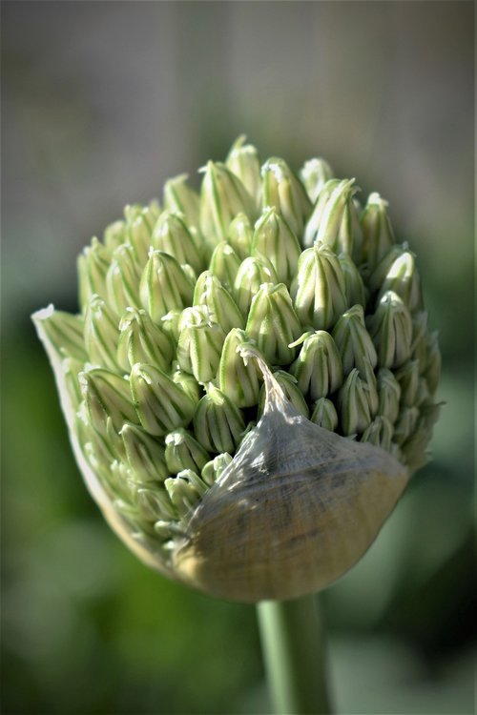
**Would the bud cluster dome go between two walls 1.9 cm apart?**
no

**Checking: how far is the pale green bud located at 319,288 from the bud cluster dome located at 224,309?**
1.0 cm

